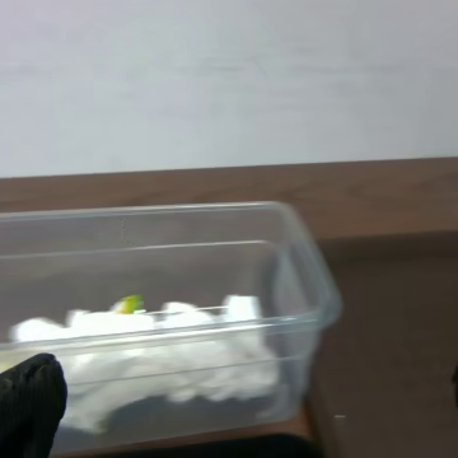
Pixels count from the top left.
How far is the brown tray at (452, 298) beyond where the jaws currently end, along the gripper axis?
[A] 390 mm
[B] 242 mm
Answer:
B
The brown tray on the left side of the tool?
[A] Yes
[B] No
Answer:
B
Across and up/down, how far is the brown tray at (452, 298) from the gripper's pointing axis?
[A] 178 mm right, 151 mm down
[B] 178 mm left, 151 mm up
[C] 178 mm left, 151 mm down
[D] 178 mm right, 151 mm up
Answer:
A
